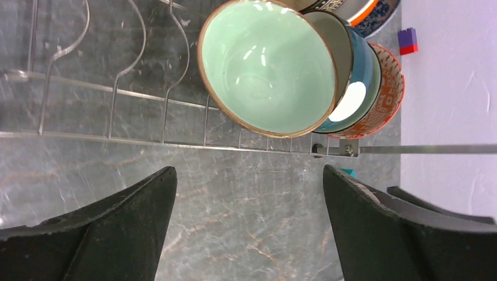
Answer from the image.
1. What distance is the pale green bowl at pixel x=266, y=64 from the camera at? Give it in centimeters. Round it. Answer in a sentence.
The pale green bowl is at a depth of 24 cm.
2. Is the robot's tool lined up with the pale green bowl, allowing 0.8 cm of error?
Nope.
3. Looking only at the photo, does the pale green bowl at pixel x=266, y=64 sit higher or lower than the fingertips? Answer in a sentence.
The pale green bowl at pixel x=266, y=64 is higher in the photo.
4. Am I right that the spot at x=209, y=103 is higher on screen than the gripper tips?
Yep.
